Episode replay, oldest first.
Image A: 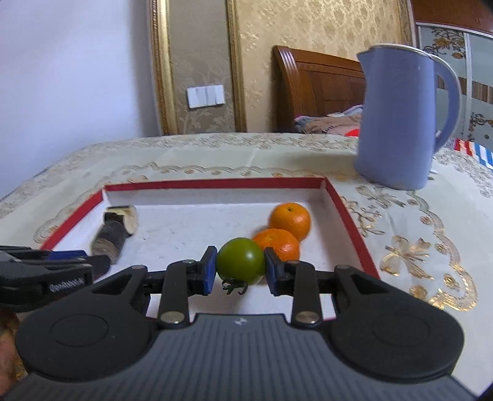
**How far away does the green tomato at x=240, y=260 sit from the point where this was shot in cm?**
I'd estimate 12.1 cm.

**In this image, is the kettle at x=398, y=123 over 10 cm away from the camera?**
yes

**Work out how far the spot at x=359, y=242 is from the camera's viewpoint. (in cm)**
It's roughly 17.4 cm from the lens.

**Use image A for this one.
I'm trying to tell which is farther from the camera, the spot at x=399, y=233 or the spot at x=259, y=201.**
That would be the spot at x=259, y=201.

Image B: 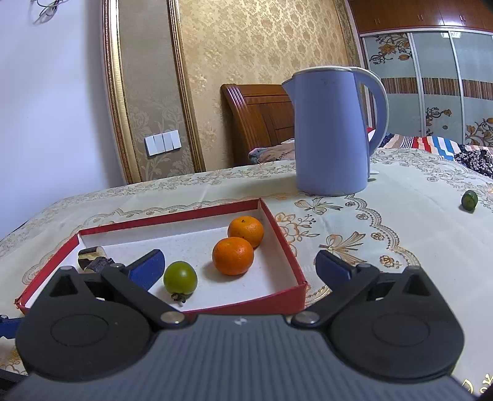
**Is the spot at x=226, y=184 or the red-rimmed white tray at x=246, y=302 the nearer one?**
I'd say the red-rimmed white tray at x=246, y=302.

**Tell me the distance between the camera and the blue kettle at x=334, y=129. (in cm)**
35.9 cm.

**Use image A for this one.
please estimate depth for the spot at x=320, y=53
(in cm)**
Maybe 121.4 cm.

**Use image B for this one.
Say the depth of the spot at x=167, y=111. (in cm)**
I'd say 101.5 cm.

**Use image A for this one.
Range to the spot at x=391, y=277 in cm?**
I'd say 16.6 cm.

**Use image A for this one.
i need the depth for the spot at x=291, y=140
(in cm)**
Depth: 54.0 cm.

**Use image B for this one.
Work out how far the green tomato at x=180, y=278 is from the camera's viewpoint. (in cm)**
The green tomato at x=180, y=278 sits about 20.1 cm away.

